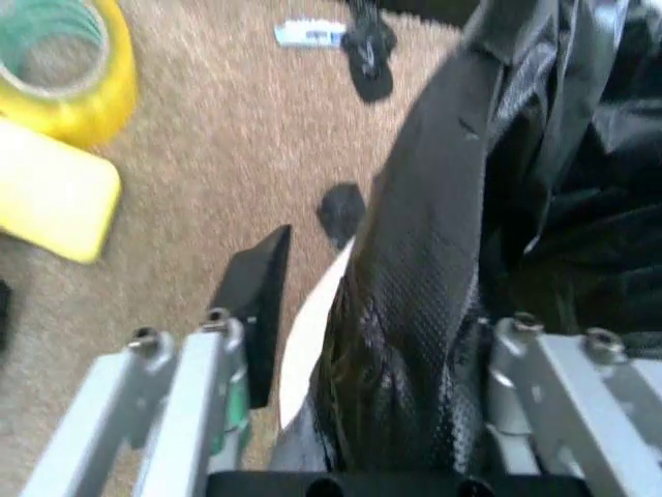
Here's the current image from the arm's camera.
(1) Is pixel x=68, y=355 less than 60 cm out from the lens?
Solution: Yes.
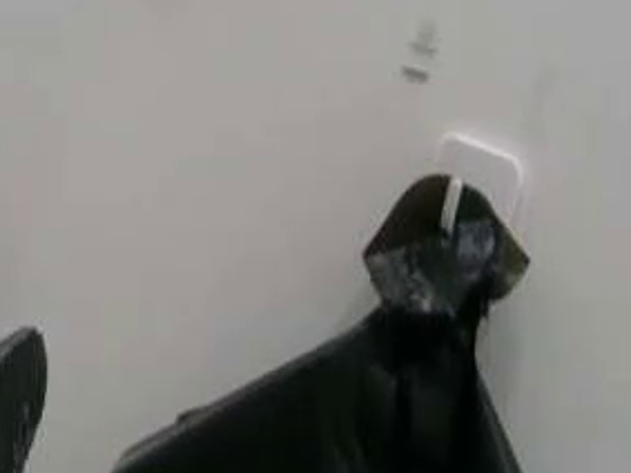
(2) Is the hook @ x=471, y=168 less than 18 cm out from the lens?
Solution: No.
